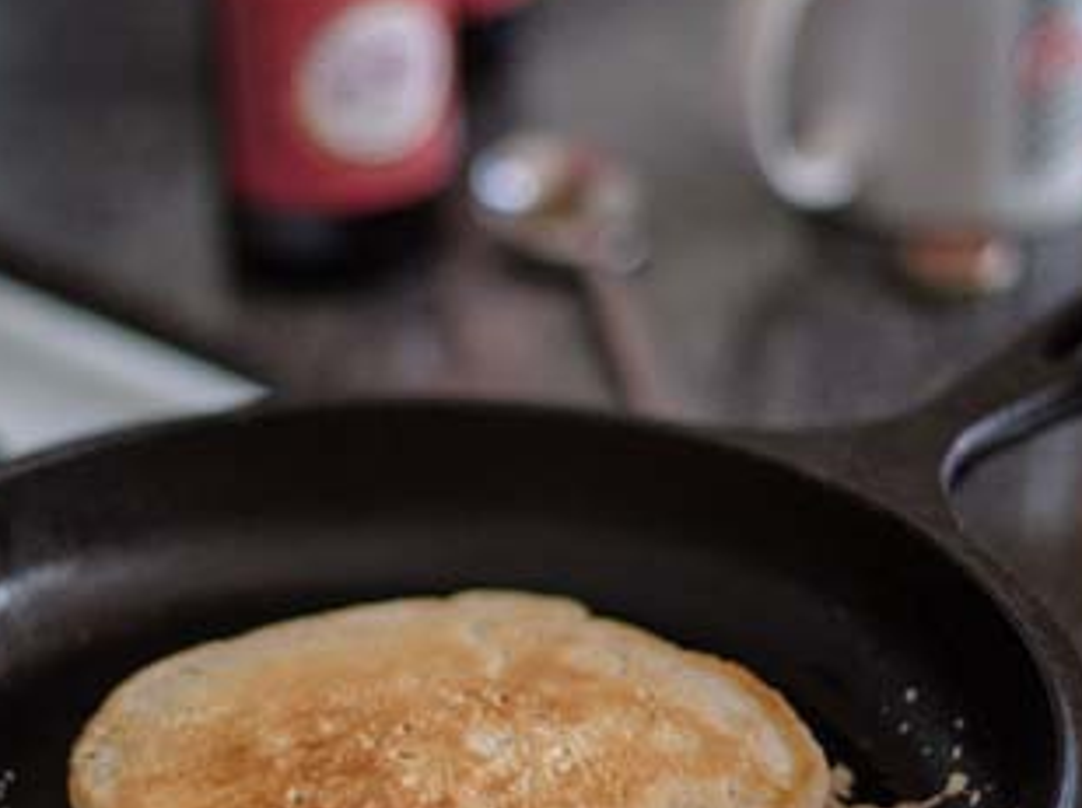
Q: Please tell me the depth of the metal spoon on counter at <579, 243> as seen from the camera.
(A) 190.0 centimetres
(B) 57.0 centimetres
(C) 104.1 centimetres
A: (C)
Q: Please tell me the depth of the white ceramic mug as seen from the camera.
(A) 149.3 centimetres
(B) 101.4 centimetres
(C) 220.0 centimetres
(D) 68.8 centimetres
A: (B)
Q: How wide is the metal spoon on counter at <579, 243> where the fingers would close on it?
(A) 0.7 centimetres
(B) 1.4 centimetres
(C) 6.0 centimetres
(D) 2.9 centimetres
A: (D)
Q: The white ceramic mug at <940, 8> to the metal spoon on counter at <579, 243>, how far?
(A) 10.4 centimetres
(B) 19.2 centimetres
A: (A)
